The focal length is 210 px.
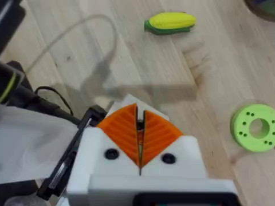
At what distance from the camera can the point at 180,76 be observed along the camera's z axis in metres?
0.397

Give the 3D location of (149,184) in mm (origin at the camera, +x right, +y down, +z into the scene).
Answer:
(6, 38, 98)

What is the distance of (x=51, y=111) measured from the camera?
0.216 meters

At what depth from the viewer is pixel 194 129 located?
0.402 meters

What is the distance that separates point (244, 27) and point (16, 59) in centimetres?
43.5

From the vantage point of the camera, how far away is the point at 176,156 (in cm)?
11.8

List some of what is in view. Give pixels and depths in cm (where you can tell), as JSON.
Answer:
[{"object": "flat green ring disc", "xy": [257, 127]}, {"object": "yellow toy corn", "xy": [171, 23], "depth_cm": 36.0}]

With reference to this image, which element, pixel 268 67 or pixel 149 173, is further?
pixel 268 67

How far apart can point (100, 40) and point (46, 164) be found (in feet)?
0.882

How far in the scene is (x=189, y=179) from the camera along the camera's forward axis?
0.102 meters

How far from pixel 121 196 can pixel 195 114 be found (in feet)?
1.071

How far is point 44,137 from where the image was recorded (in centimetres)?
17.2

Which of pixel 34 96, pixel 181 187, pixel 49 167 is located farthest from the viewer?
pixel 34 96

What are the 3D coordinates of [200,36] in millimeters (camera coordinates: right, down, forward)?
(119, -126, 394)

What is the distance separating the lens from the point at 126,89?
0.397 metres

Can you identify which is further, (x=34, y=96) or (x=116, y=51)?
(x=116, y=51)

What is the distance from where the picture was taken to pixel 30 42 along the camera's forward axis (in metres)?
0.389

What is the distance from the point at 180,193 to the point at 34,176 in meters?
0.138
